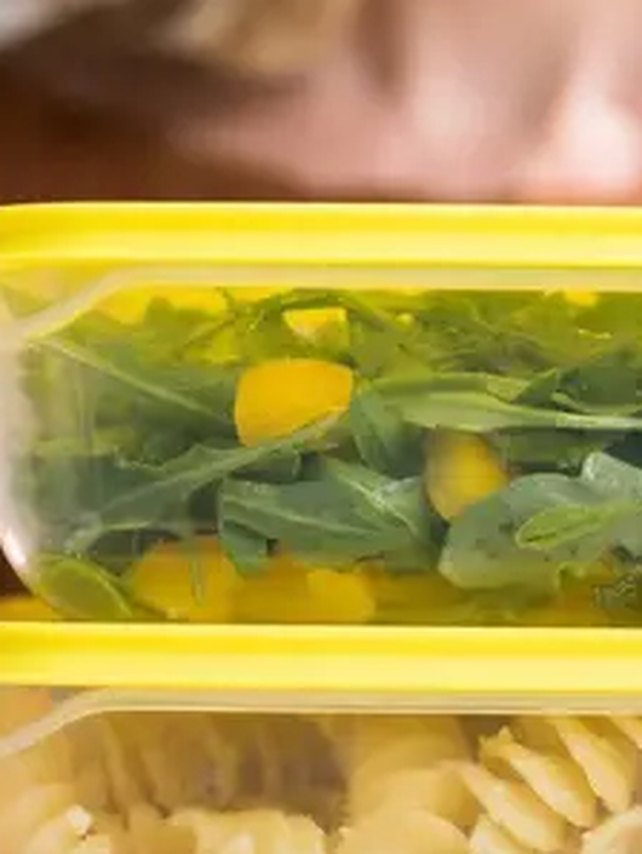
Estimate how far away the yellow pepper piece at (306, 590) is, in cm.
40.4
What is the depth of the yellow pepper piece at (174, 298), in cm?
39.7
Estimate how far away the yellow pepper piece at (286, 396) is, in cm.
38.7
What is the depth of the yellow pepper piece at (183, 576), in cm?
40.6
